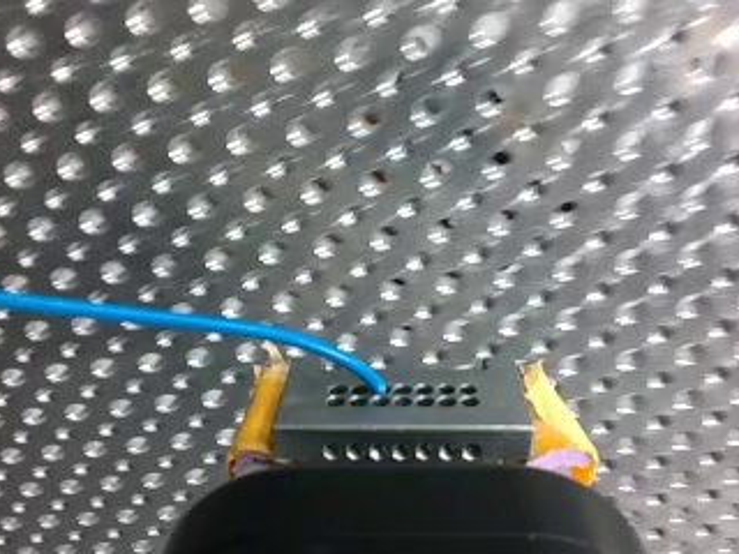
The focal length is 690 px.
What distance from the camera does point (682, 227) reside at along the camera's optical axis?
22.2 cm

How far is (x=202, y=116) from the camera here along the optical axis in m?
0.223

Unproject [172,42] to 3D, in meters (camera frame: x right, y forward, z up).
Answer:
(-0.059, 0.214, 0.070)

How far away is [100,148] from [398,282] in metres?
0.108

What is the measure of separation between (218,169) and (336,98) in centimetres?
4.7

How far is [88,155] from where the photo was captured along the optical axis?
0.234 m

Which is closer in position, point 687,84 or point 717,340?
point 687,84

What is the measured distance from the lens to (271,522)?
0.076 meters

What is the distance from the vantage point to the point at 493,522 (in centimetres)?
7.4

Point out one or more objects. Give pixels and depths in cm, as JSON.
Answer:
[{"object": "connector", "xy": [402, 435], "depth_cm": 10.9}, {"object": "worktop", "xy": [587, 174], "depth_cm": 21.8}]

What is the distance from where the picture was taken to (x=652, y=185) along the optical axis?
0.217m

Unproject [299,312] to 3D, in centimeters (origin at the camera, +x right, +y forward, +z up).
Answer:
(-2.6, 25.5, -1.3)

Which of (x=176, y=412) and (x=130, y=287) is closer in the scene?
(x=130, y=287)

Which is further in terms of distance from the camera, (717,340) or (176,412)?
(176,412)

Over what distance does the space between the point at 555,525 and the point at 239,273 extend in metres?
0.190

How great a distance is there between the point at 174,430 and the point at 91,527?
79 mm

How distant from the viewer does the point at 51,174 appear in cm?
23.9

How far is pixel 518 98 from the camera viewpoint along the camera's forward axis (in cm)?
20.9
